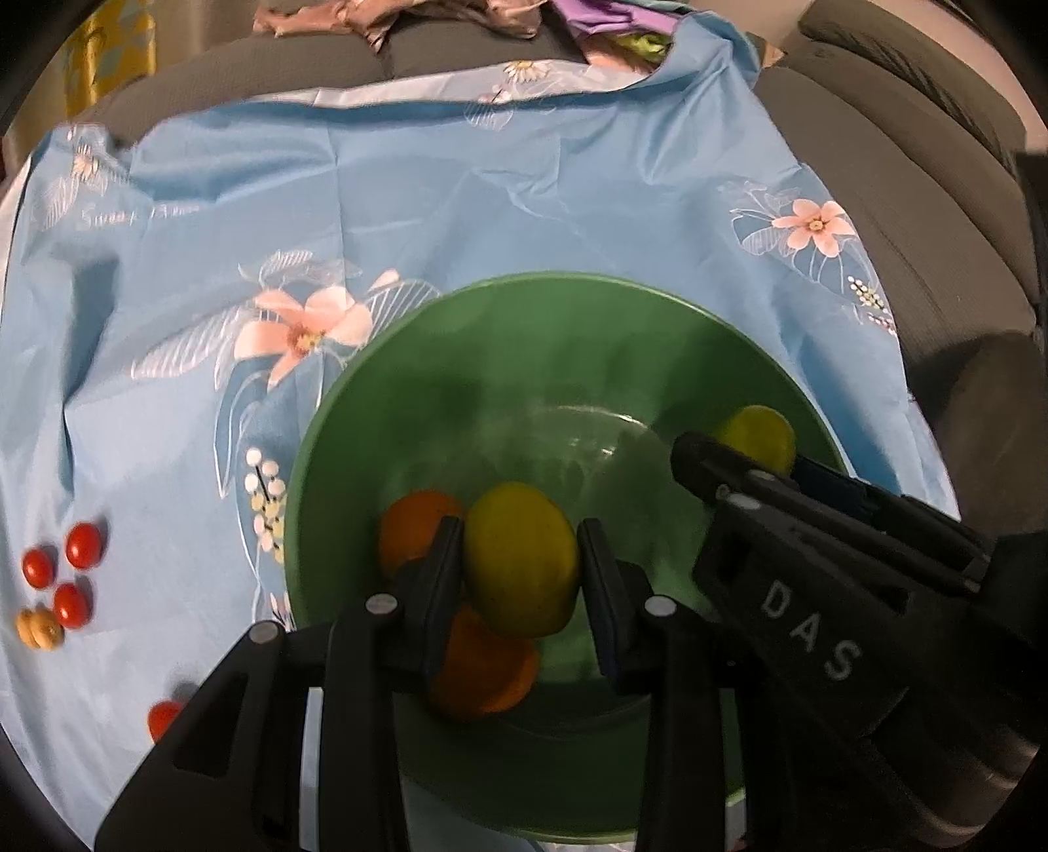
- Tell me whether the green bowl at x=558, y=383 has to head closer to the camera or farther from the camera to reach the yellow-green fruit at x=522, y=551.
- Closer.
- Horizontal direction for moving the blue floral cloth at x=198, y=279 to the yellow-green fruit at x=522, y=551? (left/right)
- Right.
- hey, in this photo is the blue floral cloth at x=198, y=279 on the left or right side of the green bowl at x=558, y=383?
- Left.
- With the camera as the reference point, is the yellow-green fruit at x=522, y=551 closer or farther than the blue floral cloth at x=198, y=279?
- Closer.
- Is the yellow-green fruit at x=522, y=551 narrow enough to grasp if the fingers open to 0.5 inches?
- No.
- The blue floral cloth at x=198, y=279 stays where it is. Does the yellow-green fruit at x=522, y=551 need to move up or down in the image to get there?
- Up.
- To be placed on the green bowl at x=558, y=383, does the yellow-green fruit at x=522, y=551 have to go down or up in the frame?
- Up.
